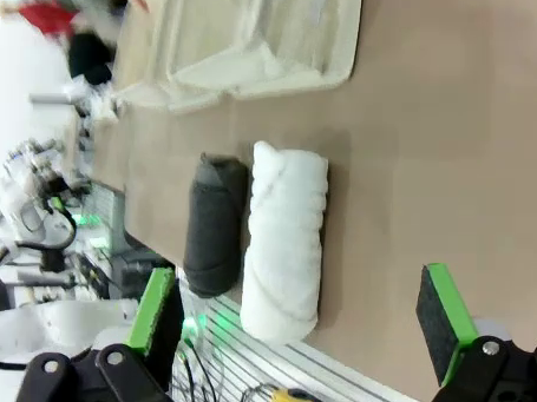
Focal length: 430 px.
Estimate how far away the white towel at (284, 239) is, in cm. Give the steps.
True size ≈ 20.8 cm
Edges: (276, 342), (292, 150)
Size in the image = √((292 − 276)² + (342 − 150)²) = 193 px
Depth = focal length × true size ÷ size in the image = 430 × 20.8 ÷ 193 = 46.3 cm
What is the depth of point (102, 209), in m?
2.437
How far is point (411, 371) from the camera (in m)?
0.363
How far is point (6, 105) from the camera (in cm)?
378.6
